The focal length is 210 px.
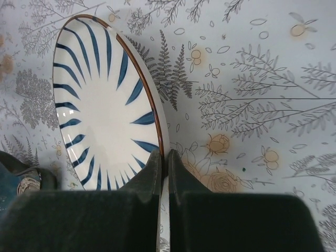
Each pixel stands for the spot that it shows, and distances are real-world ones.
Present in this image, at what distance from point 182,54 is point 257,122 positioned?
3.54 inches

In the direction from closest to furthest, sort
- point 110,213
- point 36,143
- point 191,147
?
point 110,213
point 191,147
point 36,143

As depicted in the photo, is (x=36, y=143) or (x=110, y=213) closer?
(x=110, y=213)

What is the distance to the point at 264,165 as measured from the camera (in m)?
0.17

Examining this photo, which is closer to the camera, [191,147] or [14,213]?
[14,213]

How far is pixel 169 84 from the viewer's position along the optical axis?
0.20 metres

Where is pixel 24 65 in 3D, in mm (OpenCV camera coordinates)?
(-216, -94, 306)

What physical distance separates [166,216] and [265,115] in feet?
0.39

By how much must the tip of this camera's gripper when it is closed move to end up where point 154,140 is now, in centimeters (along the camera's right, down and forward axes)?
(-0.9, -0.9, 0.9)

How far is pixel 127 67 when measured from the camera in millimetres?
164

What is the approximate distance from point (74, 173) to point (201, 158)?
19.4cm

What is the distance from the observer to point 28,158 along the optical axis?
13.53 inches

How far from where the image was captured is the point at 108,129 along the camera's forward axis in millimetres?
216

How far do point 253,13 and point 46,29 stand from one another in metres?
0.26

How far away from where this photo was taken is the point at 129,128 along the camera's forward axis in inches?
7.30

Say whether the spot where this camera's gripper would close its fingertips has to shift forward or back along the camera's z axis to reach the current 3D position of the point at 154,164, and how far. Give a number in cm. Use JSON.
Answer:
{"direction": "back", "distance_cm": 3.8}

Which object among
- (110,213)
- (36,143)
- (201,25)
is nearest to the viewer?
(110,213)

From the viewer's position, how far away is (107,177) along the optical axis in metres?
0.24

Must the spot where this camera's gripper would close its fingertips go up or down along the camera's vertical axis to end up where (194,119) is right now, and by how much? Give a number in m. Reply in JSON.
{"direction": "up", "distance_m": 0.028}

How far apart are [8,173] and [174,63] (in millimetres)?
333

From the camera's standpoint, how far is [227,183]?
192 mm

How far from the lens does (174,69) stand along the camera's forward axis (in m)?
0.20

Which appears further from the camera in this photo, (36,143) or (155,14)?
(36,143)

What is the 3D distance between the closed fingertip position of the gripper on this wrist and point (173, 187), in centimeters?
6.6

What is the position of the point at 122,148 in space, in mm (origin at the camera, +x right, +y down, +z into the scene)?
(-45, 20, 204)

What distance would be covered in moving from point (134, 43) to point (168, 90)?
0.201 feet

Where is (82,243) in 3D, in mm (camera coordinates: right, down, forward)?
(-12, 17, 30)
